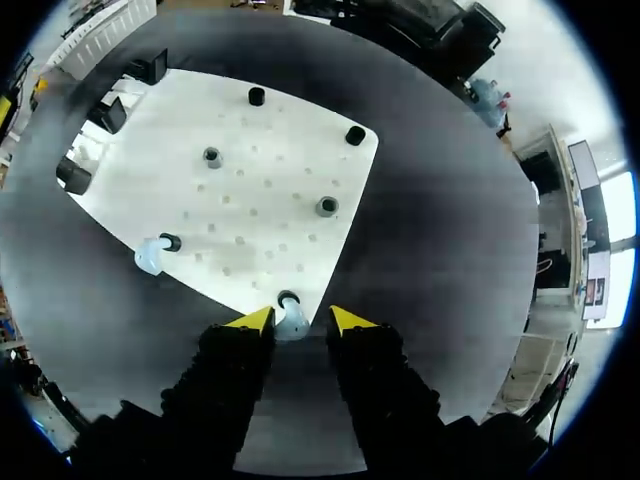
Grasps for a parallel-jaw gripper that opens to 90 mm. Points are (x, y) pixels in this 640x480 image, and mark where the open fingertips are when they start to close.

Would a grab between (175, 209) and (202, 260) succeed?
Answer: No

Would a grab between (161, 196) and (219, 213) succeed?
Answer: No

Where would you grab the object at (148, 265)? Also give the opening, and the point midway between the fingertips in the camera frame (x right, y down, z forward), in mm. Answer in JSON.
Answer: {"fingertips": [[158, 222], [174, 287]], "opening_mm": 42, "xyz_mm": [-87, 13, 107]}

